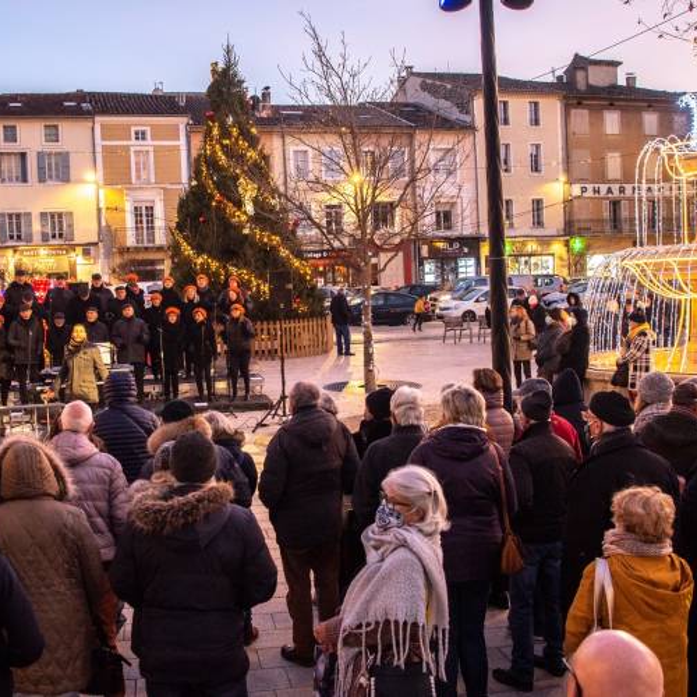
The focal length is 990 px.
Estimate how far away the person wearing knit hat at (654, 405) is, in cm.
595.3
